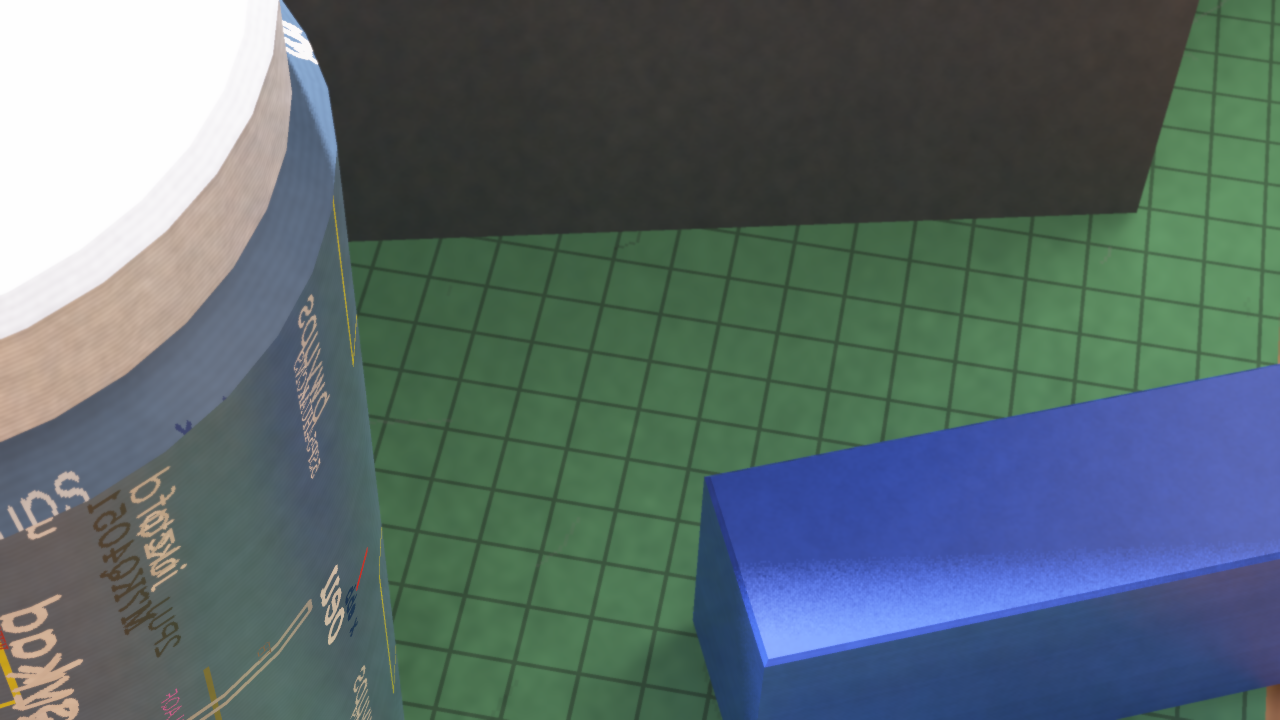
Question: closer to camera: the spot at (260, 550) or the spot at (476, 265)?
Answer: spot at (260, 550)

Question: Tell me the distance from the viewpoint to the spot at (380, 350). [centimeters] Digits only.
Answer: 34.4

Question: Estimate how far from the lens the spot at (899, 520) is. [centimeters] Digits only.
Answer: 28.7

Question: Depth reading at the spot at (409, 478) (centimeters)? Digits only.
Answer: 33.1

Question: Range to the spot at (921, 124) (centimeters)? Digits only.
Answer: 34.3

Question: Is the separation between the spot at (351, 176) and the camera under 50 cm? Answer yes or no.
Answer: Yes.

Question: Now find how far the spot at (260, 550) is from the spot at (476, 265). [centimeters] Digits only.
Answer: 15.1

